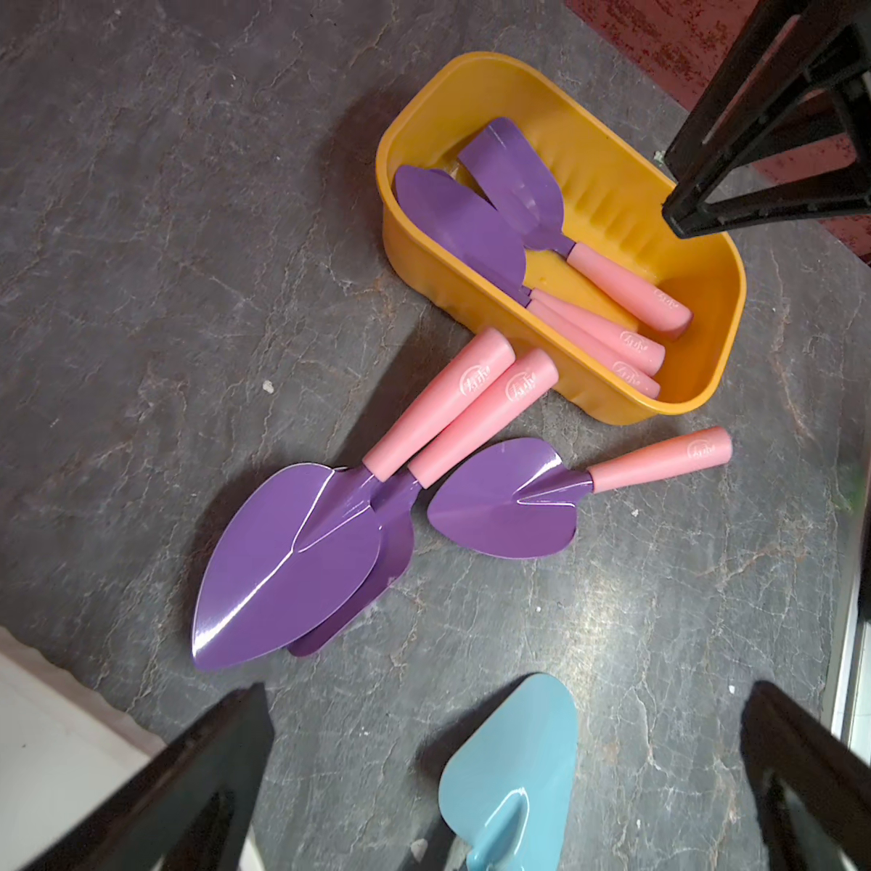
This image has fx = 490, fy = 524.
Query: Does the pink handle at [435, 401] lie on the left-hand or right-hand side of the gripper? Reply in plain English.
Result: Hmm, left.
Query: Does the end effector need a leftward or rightward shift to align with the yellow box at [407, 256]? Reply in plain English.
Result: Pretty sure it's left.
Query: What advance is still needed to bring the fingertips level with the yellow box at [407, 256]? Reply in plain English.
Result: The yellow box at [407, 256] is 243 mm ahead.
